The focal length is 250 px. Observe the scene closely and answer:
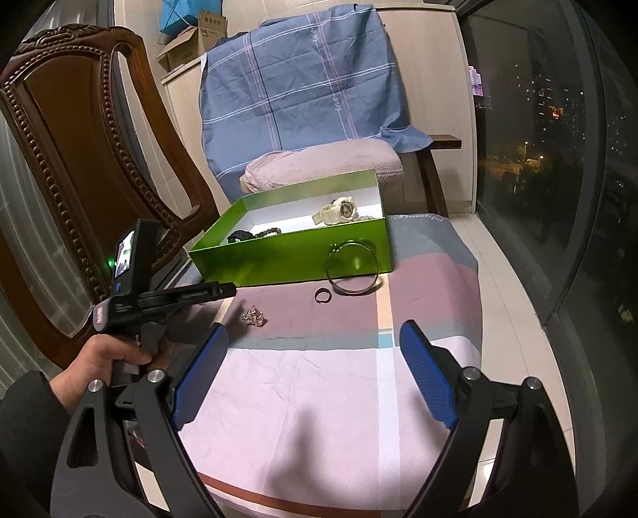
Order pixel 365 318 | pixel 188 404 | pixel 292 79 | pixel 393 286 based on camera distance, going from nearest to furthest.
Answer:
pixel 188 404 → pixel 365 318 → pixel 393 286 → pixel 292 79

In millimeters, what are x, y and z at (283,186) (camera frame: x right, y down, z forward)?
(-62, -138, 454)

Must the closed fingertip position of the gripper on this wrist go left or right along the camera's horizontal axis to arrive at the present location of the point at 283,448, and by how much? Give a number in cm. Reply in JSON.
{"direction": "left", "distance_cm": 2.6}

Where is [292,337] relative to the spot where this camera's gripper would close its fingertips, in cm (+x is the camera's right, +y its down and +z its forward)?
(-2.6, 4.6, 11.8)

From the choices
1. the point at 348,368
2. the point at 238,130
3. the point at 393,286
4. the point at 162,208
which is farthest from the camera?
the point at 238,130

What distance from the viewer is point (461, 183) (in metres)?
1.042

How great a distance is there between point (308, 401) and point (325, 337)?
0.231 feet

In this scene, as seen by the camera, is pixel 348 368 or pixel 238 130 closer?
pixel 348 368

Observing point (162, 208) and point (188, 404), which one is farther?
point (162, 208)

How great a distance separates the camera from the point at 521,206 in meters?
0.676

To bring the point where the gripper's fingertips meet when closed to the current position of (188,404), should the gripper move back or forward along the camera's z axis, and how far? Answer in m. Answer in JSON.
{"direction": "back", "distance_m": 0.063}

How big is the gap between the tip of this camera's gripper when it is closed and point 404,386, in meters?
0.106

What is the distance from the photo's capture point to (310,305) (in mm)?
281

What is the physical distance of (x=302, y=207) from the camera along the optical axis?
0.471 meters

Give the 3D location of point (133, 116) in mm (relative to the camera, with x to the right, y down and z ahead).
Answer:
(-986, -774, 883)

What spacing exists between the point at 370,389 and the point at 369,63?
1.122 metres

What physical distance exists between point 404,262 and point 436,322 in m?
0.100

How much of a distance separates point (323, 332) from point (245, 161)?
3.126 ft

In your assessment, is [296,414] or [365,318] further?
[365,318]

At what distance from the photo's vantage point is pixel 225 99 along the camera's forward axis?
3.072 feet

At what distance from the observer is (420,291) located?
0.810 ft

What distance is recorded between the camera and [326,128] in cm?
96.8

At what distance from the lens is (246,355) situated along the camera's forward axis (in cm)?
23.9

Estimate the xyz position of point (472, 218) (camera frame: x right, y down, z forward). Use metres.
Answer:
(0.824, -0.212, 1.091)

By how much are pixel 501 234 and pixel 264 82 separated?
1.263 meters

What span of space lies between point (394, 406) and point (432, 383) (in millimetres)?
108

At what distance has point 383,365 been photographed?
0.193m
